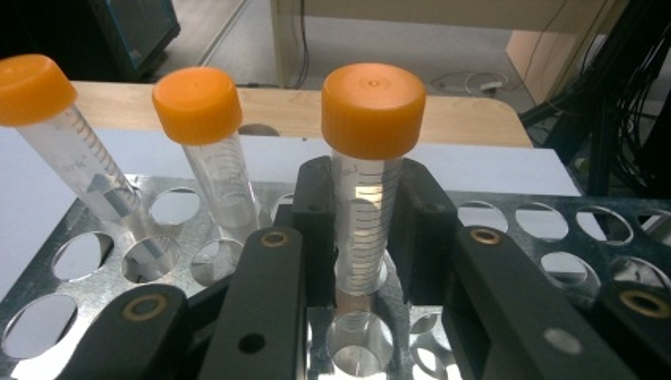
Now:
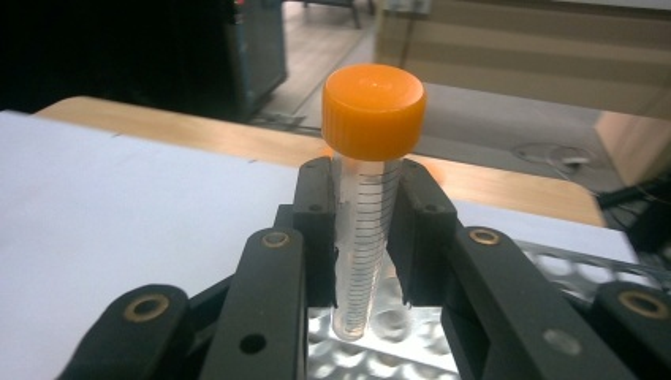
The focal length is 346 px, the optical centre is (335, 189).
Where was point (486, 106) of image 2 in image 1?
[402, 41]
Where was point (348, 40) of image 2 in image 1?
out of view
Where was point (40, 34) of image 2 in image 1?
out of view
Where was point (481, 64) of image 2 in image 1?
out of view
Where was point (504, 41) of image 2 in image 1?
out of view
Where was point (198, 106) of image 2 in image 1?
[67, 75]
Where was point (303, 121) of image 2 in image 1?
hidden
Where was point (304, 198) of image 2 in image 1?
on the gripper
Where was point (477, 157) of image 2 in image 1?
hidden
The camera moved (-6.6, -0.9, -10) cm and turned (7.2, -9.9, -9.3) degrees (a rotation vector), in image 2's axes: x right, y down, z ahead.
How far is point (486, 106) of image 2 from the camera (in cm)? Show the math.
Same point in image 1: (402, 41)
Lens distortion: small
Without the rotation = (402, 41) rotated by (-7.2, 9.9, 9.3) degrees = (483, 101)
Disparity in y = 101 - 106 = -5 px, too small to triangulate
Depth by eye ≈ 203.1 cm
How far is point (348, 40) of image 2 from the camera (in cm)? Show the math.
Same point in image 1: out of view, so can't triangulate
Depth by eye ≈ 291.5 cm
